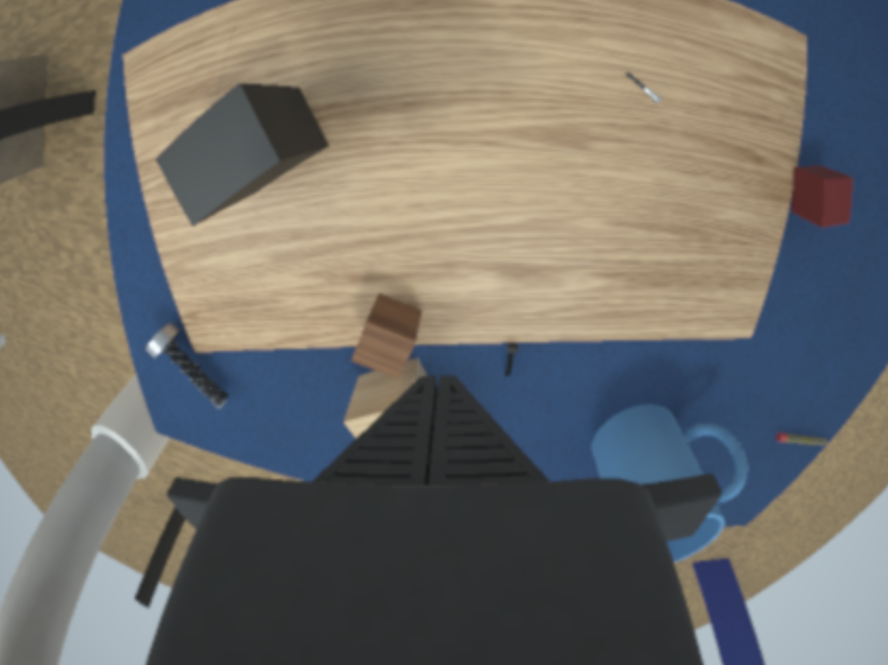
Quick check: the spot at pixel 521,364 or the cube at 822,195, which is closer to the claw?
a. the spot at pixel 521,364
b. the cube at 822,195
a.
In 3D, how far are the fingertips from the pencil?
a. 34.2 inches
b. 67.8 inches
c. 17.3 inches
c.
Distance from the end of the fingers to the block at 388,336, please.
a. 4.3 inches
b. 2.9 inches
a.
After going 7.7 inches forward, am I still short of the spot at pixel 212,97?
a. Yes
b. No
b.
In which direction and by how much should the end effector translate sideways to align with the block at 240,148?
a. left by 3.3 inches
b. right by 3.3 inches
a.
